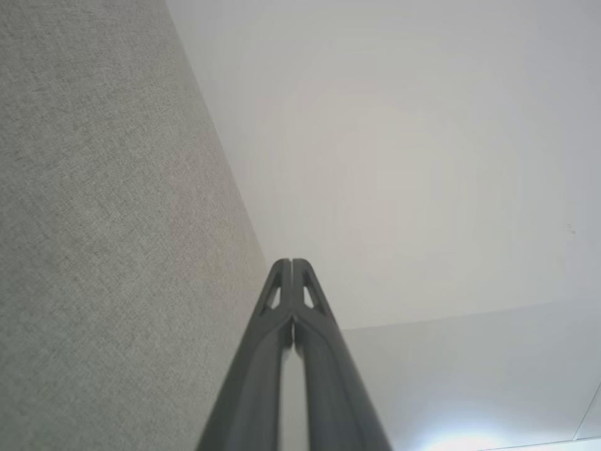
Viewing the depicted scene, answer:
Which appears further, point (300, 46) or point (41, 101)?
point (300, 46)

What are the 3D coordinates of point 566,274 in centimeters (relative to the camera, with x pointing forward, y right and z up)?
(62.9, 55.0, -10.1)

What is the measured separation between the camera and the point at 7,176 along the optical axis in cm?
13.1

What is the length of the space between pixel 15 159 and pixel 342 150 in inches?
18.88

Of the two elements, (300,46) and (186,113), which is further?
(300,46)

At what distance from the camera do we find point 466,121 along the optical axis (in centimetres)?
50.4

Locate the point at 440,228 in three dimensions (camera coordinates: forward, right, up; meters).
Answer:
(0.615, 0.277, -0.006)

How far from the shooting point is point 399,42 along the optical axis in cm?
46.5

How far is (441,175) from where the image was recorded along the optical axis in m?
0.561

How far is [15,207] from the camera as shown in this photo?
133 millimetres

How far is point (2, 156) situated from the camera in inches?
5.10

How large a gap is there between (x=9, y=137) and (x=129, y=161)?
3.03 inches

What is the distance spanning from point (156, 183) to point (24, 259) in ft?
0.365

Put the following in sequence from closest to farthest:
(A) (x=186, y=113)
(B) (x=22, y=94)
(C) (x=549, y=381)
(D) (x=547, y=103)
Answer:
(B) (x=22, y=94), (A) (x=186, y=113), (D) (x=547, y=103), (C) (x=549, y=381)

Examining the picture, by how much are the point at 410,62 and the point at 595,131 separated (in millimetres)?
317

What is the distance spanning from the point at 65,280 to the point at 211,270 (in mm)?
143

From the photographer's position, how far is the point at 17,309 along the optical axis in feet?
0.424

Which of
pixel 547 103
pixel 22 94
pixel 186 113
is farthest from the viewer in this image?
pixel 547 103

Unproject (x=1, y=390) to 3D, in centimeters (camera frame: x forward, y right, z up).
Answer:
(12.0, -12.4, -6.9)

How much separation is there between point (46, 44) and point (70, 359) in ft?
0.554

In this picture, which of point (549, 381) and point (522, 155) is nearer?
point (522, 155)

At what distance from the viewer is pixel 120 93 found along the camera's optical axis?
0.213 meters

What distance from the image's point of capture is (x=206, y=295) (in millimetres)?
274
